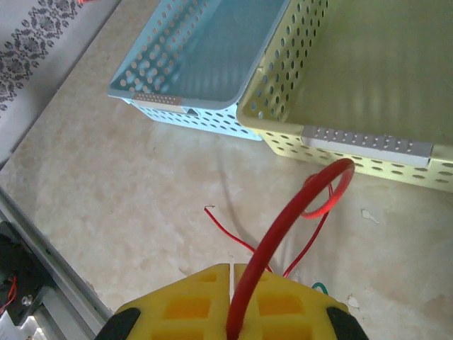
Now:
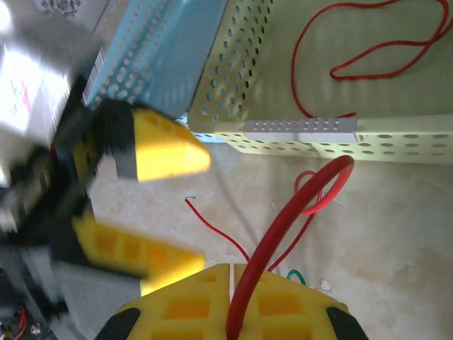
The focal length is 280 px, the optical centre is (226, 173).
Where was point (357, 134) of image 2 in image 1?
[430, 160]
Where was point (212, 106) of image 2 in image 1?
[260, 102]
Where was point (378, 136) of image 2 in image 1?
[443, 163]
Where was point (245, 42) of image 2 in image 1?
[298, 43]
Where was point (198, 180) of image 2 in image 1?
[224, 175]
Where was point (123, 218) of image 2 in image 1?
[136, 200]
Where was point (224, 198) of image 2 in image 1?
[251, 197]
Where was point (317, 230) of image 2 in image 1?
[350, 245]
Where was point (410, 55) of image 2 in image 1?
out of view
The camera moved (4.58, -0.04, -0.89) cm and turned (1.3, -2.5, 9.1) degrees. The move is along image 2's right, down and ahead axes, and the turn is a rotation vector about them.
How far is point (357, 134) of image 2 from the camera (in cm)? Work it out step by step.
Same point in image 1: (430, 160)
Lens distortion: small
Corrected for the turn = (430, 160) rotated by (-1.3, 2.5, -9.1) degrees = (444, 132)
Shift in x = 444 - 357 = 87 px
Pixels from centre = 444 - 226 = 218 px
Depth = (focal length * move right - pixels from centre * move ahead) / shift = (280 * 4.58 - 218 * (-0.89)) / 87 = (1282.4 - (-194.02)) / 87 = 1476.42 / 87 = 17.0 cm
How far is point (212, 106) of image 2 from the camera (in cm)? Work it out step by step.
Same point in image 1: (260, 102)
Lens distortion: small
Corrected for the turn = (260, 102) rotated by (-1.3, 2.5, -9.1) degrees = (261, 103)
Shift in x = 261 - 212 = 49 px
Pixels from centre = 261 - 226 = 35 px
Depth = (focal length * move right - pixels from centre * move ahead) / shift = (280 * 4.58 - 35 * (-0.89)) / 49 = (1282.4 - (-31.15)) / 49 = 1313.55 / 49 = 26.8 cm
